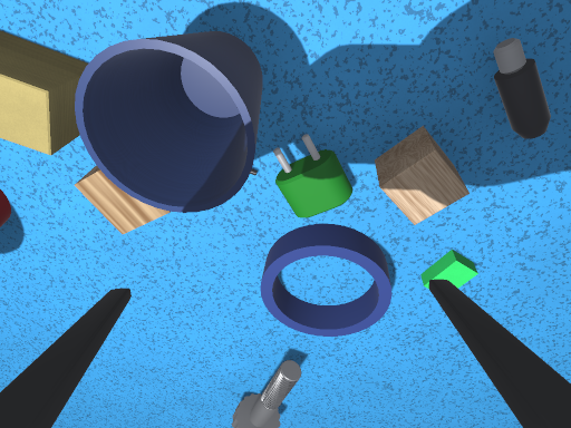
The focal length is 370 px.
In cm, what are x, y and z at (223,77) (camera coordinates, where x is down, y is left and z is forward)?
(-4.6, 2.1, 12.4)

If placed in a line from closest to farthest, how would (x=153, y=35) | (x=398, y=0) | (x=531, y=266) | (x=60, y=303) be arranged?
(x=398, y=0)
(x=153, y=35)
(x=531, y=266)
(x=60, y=303)

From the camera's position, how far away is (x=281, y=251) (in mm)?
252

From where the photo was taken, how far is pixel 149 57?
6.26 inches

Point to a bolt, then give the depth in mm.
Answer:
(268,400), 341 mm

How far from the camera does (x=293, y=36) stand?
19.0 centimetres

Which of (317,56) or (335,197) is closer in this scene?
(317,56)

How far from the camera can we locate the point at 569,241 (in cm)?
24.3

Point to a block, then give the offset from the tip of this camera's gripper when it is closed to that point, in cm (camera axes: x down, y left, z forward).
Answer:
(419, 176), offset (-4.6, -7.2, 6.2)

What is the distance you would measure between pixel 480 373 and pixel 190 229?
0.948 feet

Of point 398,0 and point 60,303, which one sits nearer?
point 398,0

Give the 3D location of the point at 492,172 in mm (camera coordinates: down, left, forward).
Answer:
(-25, -124, 221)

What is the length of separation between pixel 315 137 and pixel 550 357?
0.281m

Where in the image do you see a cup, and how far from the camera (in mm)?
(173, 117), 195 mm

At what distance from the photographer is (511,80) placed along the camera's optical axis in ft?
0.577

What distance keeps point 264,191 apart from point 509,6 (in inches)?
6.40

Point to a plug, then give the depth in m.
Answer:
(521, 90), 0.177 m

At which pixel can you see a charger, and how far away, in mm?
(312, 181), 211 mm

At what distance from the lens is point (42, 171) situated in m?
0.258

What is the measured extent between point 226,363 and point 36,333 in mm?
199

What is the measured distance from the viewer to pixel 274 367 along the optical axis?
365 mm

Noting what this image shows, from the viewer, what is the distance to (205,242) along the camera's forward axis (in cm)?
27.9
